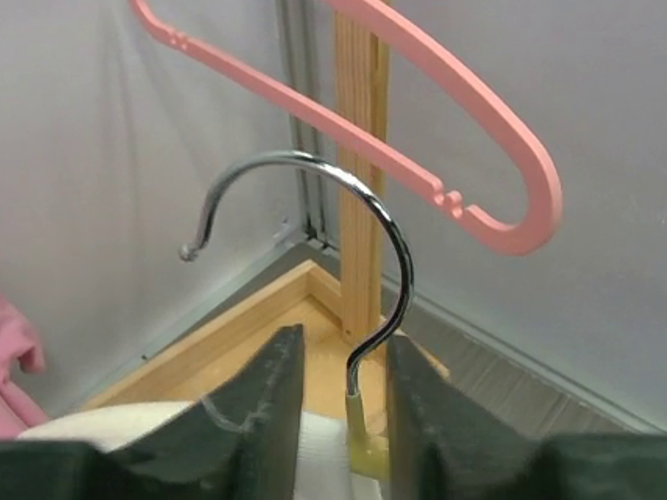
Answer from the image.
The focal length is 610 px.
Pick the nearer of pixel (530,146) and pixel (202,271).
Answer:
Pixel (530,146).
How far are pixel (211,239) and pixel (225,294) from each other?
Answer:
Approx. 3.4 inches.
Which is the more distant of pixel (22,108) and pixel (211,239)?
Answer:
Pixel (211,239).
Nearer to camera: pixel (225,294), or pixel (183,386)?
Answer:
Pixel (183,386).
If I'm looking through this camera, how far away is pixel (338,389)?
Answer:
Approx. 26.8 inches.
